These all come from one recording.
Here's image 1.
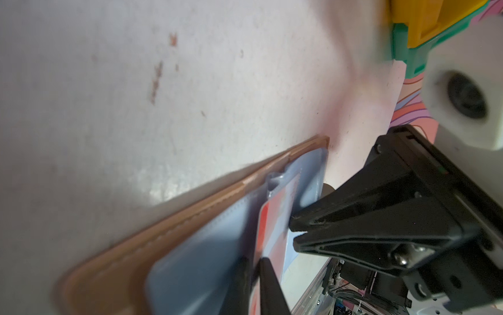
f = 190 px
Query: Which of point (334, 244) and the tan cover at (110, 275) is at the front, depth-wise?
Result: Between point (334, 244) and the tan cover at (110, 275), the one closer to the camera is the tan cover at (110, 275).
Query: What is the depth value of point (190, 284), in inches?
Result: Point (190, 284) appears at a camera distance of 3.0 in.
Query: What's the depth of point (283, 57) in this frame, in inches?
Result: From where the picture was taken, point (283, 57) is about 3.2 in away.
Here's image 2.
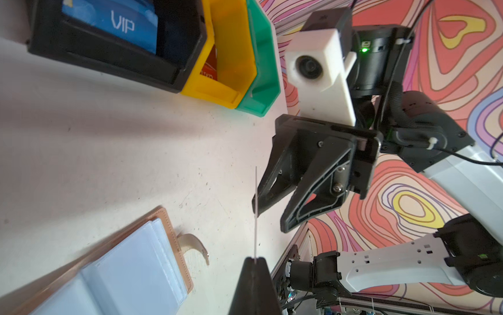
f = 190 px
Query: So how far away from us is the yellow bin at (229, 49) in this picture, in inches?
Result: The distance from the camera to the yellow bin at (229, 49) is 12.6 in.
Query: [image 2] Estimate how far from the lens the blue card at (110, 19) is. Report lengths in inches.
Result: The blue card at (110, 19) has a depth from the camera of 7.0 in.
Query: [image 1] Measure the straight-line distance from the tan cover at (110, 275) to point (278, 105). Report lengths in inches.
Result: Taking depth into account, the tan cover at (110, 275) and point (278, 105) are 3.2 in apart.
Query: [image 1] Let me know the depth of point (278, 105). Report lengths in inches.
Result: Point (278, 105) appears at a camera distance of 3.5 in.
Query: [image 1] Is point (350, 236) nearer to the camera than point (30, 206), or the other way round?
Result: In the depth comparison of point (30, 206) and point (350, 236), the closer one is point (30, 206).
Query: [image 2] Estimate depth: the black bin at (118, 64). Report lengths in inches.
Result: From where the picture was taken, the black bin at (118, 64) is about 6.5 in away.
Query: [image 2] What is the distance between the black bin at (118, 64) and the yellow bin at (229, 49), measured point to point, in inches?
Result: The black bin at (118, 64) and the yellow bin at (229, 49) sit about 7.8 in from each other.
